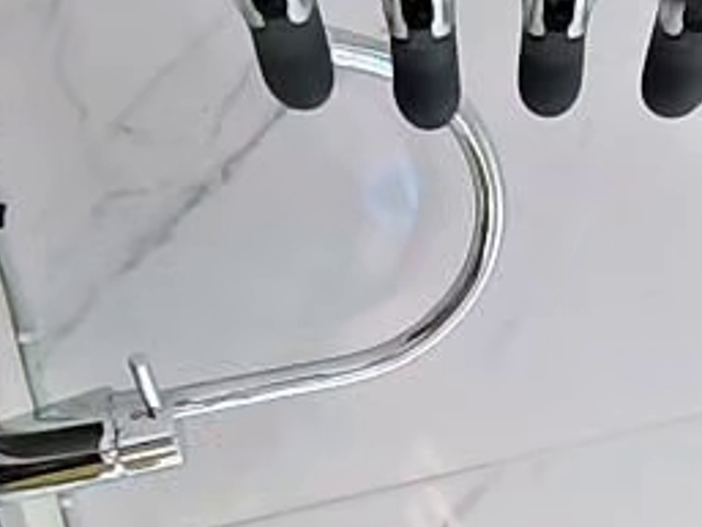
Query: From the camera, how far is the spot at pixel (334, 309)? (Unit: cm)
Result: 62.9 cm
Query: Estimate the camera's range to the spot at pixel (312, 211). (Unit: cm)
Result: 61.4 cm
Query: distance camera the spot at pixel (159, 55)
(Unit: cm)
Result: 58.6 cm
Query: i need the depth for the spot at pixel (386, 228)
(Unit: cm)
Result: 62.1 cm
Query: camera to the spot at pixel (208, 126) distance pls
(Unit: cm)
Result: 59.7 cm
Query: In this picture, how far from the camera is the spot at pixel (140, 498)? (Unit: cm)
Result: 64.0 cm
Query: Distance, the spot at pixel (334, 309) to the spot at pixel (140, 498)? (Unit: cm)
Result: 18.7 cm
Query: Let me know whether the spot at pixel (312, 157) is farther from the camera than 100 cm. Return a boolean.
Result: false
